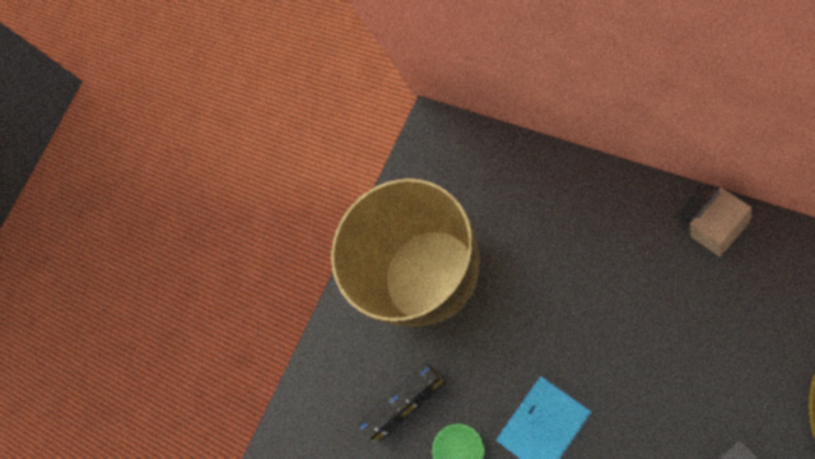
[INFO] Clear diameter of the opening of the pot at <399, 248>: 18.3 centimeters
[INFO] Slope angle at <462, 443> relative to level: 0 deg
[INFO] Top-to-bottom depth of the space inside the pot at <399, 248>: 13.2 centimeters
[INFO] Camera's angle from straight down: 26 deg
